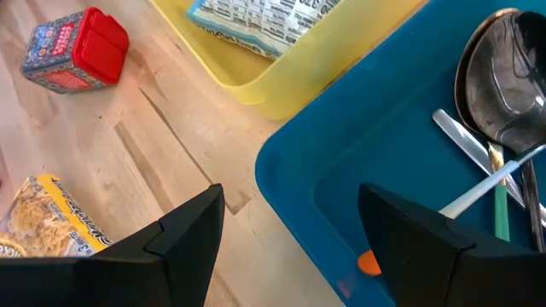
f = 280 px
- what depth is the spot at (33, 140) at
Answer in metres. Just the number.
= 0.306
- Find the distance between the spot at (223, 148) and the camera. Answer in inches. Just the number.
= 8.5
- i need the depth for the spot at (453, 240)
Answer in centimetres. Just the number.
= 6.5
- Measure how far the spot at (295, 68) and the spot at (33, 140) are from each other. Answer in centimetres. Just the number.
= 31.9
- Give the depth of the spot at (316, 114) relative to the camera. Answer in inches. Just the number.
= 5.2
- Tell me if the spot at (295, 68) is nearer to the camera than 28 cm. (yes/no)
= Yes.
